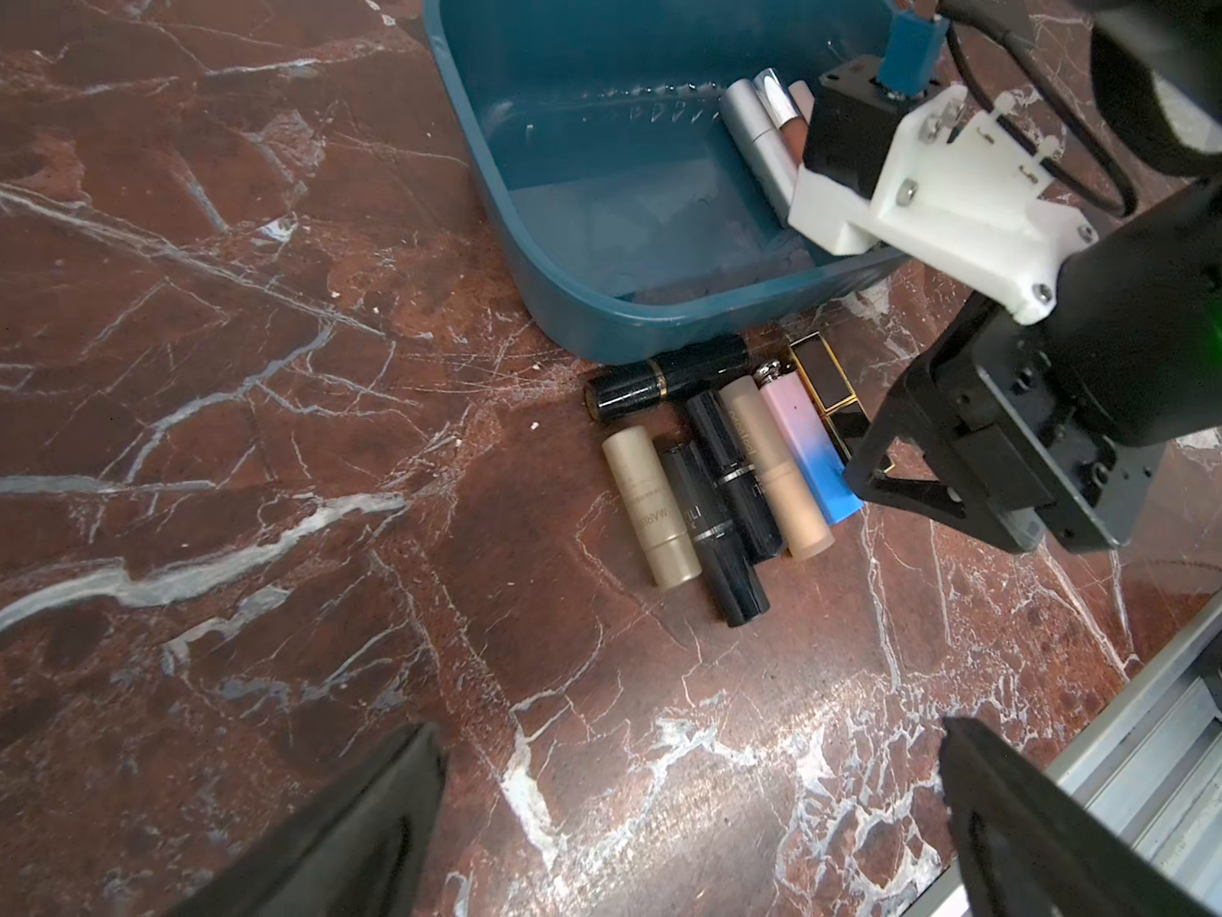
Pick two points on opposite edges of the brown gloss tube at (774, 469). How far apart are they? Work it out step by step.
True size: about 8.3 cm
Edges: (731, 382), (816, 553)
Apparent size = sqrt((816 - 731)^2 + (553 - 382)^2) = 191 px
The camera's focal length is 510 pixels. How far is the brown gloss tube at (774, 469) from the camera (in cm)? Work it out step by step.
Depth = focal length * true size / apparent size = 510 * 8.3 / 191 = 22.2 cm
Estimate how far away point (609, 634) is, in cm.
21.0
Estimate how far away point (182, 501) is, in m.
0.17
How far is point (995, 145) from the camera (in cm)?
14.8
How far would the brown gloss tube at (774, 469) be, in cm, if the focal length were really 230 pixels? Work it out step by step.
Depth = focal length * true size / apparent size = 230 * 8.3 / 191 = 10.0 cm
